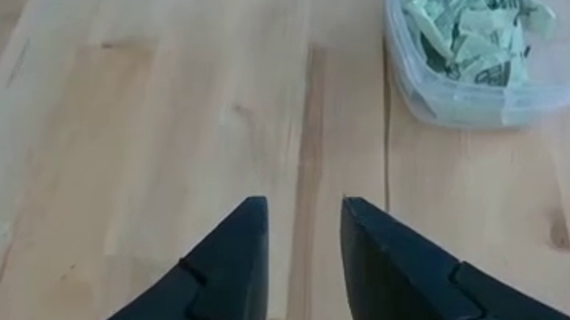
The spot at [87, 319] or the spot at [474, 26]: which one is nearer the camera? spot at [87, 319]
The spot at [271, 312] or the spot at [421, 130]: which one is nearer the camera? spot at [271, 312]
Can you tell how far the spot at [100, 149] is from the camera (cm)? Round it. 26
